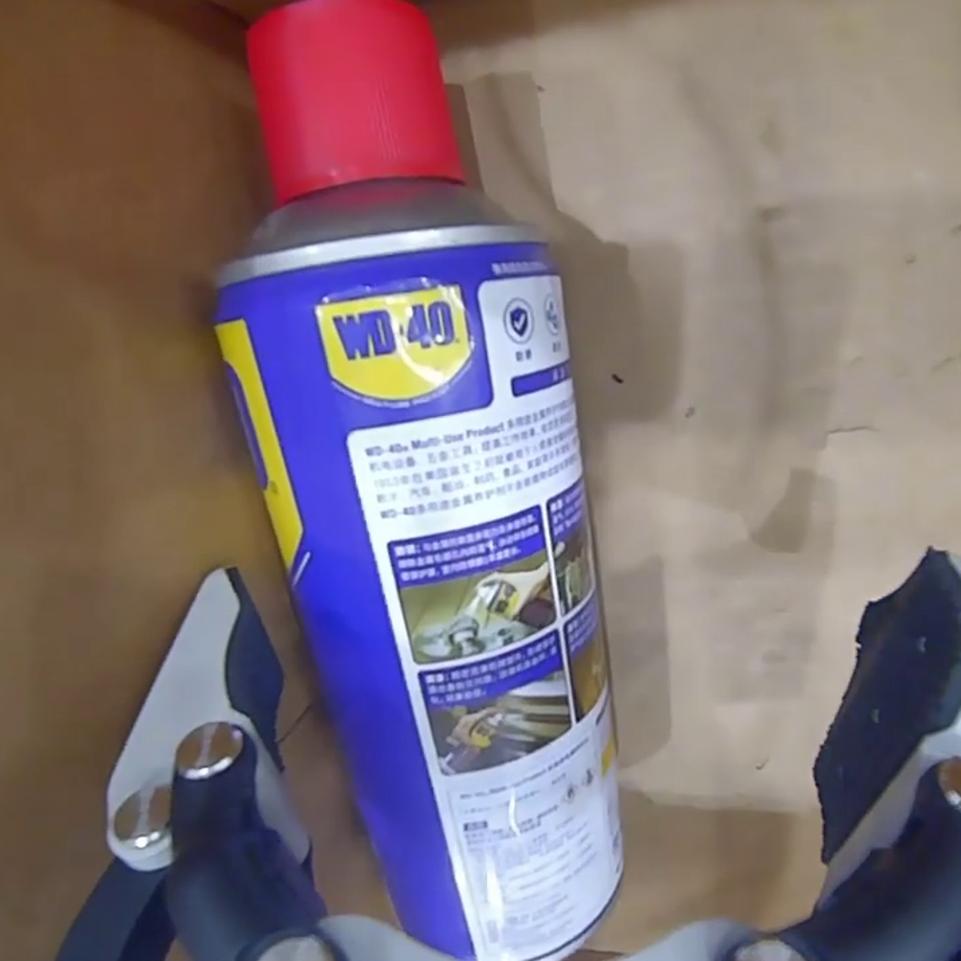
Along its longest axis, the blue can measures 19 cm.
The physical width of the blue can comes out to 6 cm.
